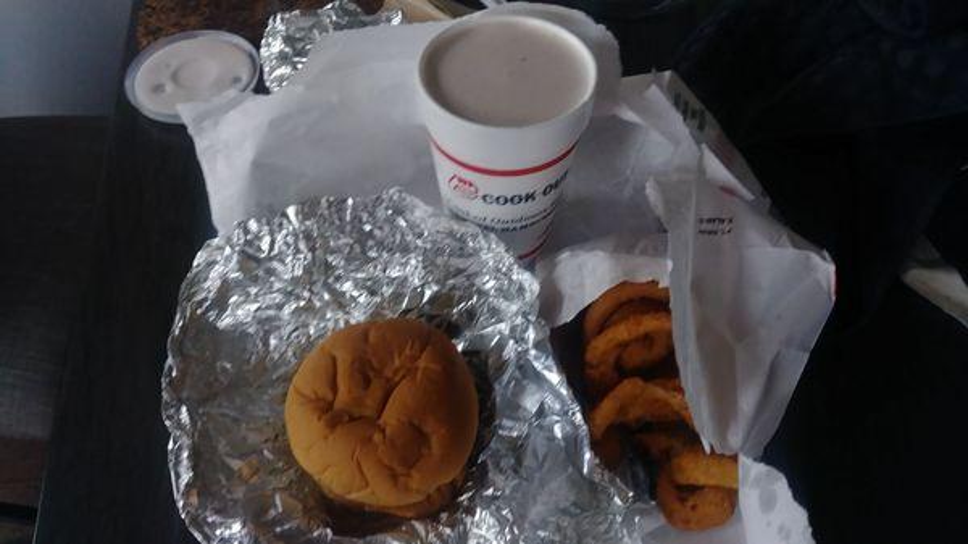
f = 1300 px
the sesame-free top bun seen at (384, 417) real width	10 centimetres
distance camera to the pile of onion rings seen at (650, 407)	70 centimetres
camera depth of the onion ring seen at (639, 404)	70 centimetres
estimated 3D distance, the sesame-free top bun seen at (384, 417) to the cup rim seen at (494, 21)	21 centimetres
